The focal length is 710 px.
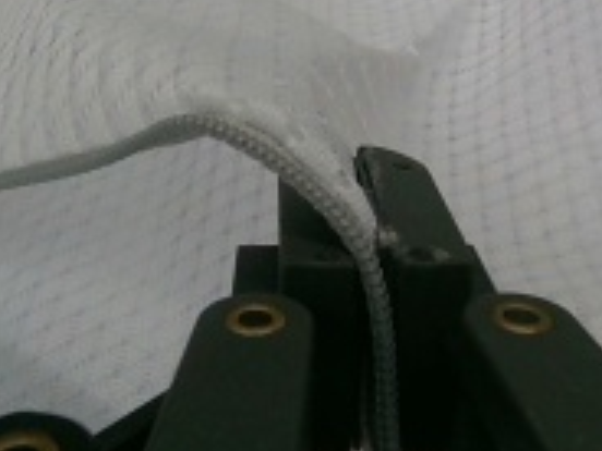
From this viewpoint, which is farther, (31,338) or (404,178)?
(31,338)

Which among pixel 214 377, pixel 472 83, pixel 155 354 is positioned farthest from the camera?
pixel 472 83

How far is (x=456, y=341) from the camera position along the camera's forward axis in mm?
77

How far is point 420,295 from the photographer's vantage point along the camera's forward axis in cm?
7.8

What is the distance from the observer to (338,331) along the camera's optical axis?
0.267 feet

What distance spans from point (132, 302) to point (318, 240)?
0.08 meters

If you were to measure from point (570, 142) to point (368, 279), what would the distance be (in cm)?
11.3

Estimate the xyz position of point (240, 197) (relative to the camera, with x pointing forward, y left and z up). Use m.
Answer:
(0.171, 0.014, 0.007)

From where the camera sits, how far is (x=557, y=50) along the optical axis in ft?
0.64

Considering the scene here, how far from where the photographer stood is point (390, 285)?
0.262 ft

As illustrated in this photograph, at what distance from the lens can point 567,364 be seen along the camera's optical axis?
66 millimetres

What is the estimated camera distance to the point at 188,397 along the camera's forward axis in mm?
63

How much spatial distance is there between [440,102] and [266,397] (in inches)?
5.51

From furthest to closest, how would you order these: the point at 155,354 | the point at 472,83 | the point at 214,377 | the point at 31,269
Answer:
the point at 472,83, the point at 31,269, the point at 155,354, the point at 214,377

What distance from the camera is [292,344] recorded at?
2.74 inches

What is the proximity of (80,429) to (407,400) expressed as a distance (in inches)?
1.44

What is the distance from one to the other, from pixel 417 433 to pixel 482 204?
9.5 centimetres

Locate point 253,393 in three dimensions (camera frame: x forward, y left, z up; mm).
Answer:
(63, 4, -15)

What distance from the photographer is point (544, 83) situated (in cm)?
18.7

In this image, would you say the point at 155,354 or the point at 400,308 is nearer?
the point at 400,308

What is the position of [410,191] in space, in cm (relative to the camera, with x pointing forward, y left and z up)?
(9.5, -1.5, 0.5)
